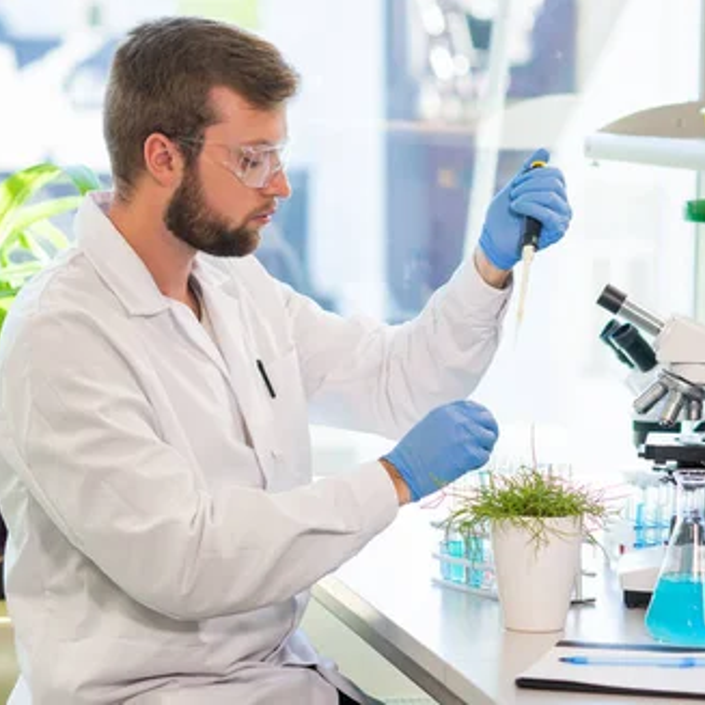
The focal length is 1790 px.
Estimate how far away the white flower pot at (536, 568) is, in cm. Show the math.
Endpoints: (536, 520), (536, 633)
Physical size ≈ 13.1 cm
Size in pixels = 633 - 520 = 113 px
Depth = focal length * physical size / size in pixels = 1790 * 13.1 / 113 = 207.5 cm
